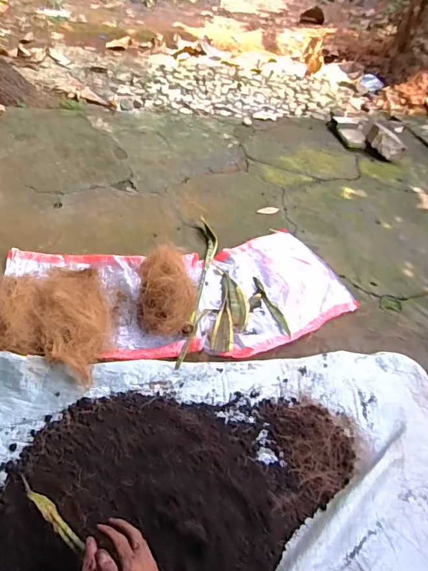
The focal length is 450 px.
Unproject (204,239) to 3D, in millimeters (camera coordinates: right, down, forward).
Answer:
(-32, -122, 1188)

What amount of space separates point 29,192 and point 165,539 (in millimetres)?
970

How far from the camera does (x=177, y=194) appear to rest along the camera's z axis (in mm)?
1326

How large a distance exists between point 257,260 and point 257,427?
466 mm

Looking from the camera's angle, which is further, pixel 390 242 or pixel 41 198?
pixel 390 242

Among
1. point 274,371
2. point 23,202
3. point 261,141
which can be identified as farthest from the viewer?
point 261,141

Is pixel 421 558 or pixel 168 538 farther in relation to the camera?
pixel 421 558

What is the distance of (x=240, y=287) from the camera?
1.080 m

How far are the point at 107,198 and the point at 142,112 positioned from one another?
0.656m

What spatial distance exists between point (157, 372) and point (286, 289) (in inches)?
15.97

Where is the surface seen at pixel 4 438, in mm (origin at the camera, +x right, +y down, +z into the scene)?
(-349, 252, 705)

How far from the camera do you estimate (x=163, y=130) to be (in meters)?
1.636

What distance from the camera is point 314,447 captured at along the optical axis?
0.794m

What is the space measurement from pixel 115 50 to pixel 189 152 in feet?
3.942

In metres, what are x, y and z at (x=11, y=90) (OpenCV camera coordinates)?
(-0.773, -0.740, 1.635)

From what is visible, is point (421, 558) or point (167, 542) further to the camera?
point (421, 558)

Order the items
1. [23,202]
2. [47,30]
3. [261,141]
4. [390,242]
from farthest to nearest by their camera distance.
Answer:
[47,30]
[261,141]
[390,242]
[23,202]

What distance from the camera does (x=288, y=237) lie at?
1.210 m

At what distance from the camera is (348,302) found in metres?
1.112

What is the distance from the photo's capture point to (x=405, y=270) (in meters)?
1.289

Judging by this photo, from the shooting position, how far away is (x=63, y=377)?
796 mm

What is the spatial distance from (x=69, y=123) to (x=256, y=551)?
1.444 m

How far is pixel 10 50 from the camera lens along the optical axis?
6.769ft
